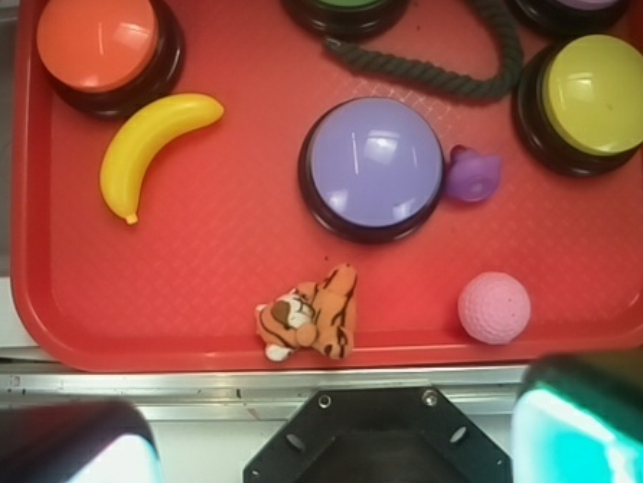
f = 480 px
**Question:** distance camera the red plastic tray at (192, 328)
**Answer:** 301 millimetres

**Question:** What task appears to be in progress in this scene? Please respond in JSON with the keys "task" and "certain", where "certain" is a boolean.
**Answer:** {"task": "possibly picking up or sorting small objects on a tray with a robotic gripper", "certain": false}

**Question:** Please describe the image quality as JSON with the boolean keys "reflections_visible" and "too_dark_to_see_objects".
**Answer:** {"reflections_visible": true, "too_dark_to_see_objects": false}

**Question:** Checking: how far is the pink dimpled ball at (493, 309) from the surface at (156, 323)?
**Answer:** 206 millimetres

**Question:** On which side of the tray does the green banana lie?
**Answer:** The banana is yellow rather than green, and it lies on the left side of the tray.

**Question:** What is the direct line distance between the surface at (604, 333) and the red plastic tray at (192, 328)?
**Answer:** 256 millimetres

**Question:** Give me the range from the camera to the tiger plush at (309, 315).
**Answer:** 275 millimetres

